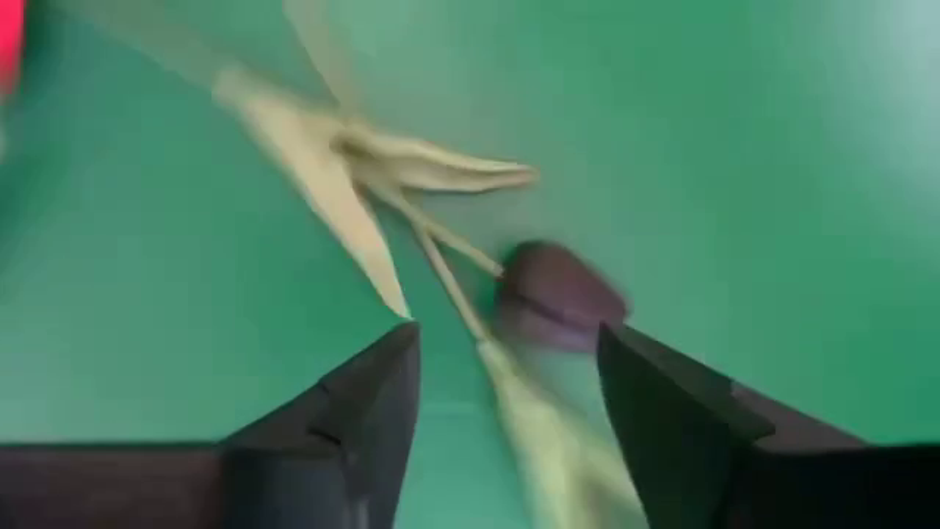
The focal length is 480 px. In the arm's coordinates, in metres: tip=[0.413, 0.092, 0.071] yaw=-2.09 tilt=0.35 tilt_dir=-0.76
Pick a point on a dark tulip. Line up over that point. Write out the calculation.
Dark tulip: pixel (555, 299)
Spot straight below the gripper: (478, 304)
Offset right in the picture ≈ 0.029 m
Offset up in the picture ≈ 0.002 m
Picture right, in the arm's axes = (cos(yaw), sin(yaw)) = (cos(-2.09), sin(-2.09)) = (-0.496, -0.868)
Picture up, in the arm's axes = (-sin(yaw), cos(yaw)) = (0.868, -0.496)
Move = offset right × picture right + offset up × picture up = 0.029 × (-0.496, -0.868) + 0.002 × (0.868, -0.496) = (-0.013, -0.026) m
New position = tip + move = (0.413, 0.092) + (-0.013, -0.026) = (0.400, 0.066) m
Distance to move = √((-0.013)² + (-0.026)²) = 0.029 m
Lined up before moving (within 0.02 m)? 0.029 ≥ 0.02, so no
